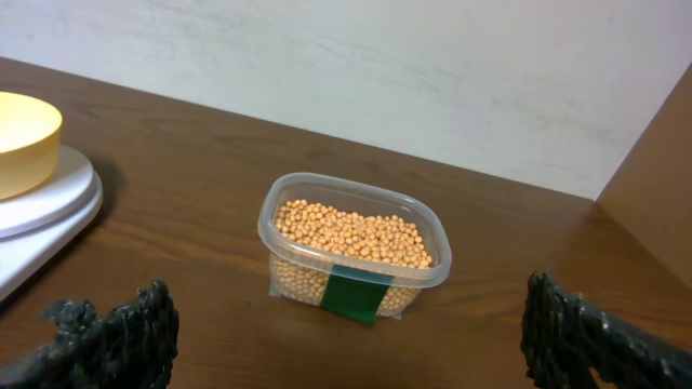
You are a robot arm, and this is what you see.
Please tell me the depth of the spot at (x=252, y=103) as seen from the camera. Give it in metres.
The spot at (x=252, y=103) sits about 0.592 m away.
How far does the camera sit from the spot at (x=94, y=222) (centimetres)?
Its depth is about 32.2 cm.
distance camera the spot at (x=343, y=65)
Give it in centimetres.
Around 56.2 cm.
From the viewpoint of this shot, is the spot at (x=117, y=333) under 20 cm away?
yes
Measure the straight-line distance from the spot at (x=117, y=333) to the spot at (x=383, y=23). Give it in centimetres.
About 55.0 cm.
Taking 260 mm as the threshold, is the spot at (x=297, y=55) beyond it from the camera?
yes
